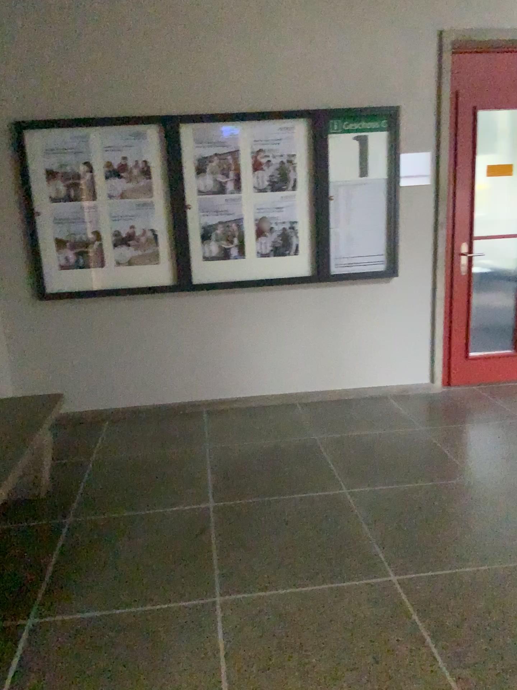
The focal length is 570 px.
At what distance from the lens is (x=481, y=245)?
4.15m

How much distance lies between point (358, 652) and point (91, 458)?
201 cm

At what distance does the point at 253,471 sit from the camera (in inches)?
122

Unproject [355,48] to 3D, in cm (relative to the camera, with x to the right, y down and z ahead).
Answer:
(64, -188, 372)

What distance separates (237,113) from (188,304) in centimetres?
130

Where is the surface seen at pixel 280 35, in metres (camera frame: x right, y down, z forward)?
(0.15, -1.93, 3.66)

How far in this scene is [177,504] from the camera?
9.19 ft

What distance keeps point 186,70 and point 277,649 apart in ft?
10.8

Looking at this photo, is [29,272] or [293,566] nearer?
[293,566]

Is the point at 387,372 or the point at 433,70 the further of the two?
the point at 387,372

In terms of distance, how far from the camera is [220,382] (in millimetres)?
4129

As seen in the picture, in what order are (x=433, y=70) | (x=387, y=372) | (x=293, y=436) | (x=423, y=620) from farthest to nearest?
(x=387, y=372)
(x=433, y=70)
(x=293, y=436)
(x=423, y=620)

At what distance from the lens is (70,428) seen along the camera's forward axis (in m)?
3.75

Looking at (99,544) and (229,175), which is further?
(229,175)

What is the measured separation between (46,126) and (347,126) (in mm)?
1950

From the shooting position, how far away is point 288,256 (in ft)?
13.0

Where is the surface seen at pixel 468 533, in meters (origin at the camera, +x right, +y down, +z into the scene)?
(0.90, 0.84, 2.44)

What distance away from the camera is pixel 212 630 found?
6.42 feet

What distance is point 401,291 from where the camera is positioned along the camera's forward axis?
4.12 meters

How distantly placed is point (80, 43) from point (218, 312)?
190 cm

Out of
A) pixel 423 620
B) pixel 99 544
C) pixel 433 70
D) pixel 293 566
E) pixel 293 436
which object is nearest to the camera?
pixel 423 620

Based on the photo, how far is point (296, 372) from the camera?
418 centimetres

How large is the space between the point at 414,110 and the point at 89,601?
3463 mm
